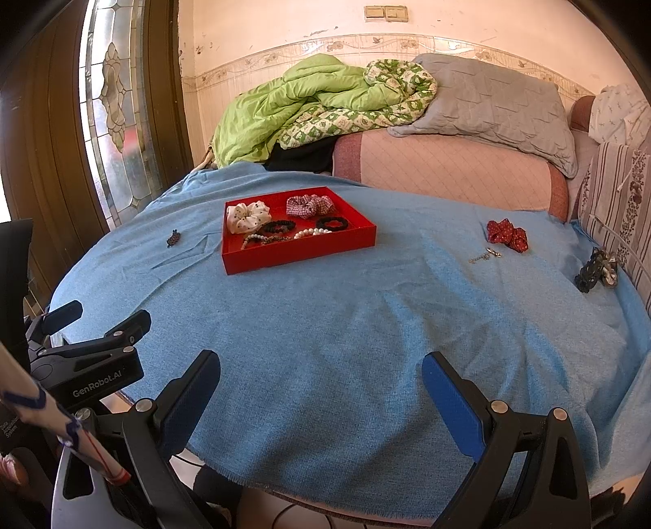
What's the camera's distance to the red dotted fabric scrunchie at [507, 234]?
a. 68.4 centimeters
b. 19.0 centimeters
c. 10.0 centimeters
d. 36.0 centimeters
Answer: d.
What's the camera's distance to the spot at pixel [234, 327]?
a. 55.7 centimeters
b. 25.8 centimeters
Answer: b.
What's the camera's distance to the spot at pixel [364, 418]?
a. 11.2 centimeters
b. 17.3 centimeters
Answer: b.
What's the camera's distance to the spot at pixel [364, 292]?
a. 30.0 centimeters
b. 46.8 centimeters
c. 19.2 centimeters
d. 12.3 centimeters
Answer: a.
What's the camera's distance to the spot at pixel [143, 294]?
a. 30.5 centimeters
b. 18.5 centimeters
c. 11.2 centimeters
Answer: a.
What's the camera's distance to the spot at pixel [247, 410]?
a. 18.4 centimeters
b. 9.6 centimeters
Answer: a.
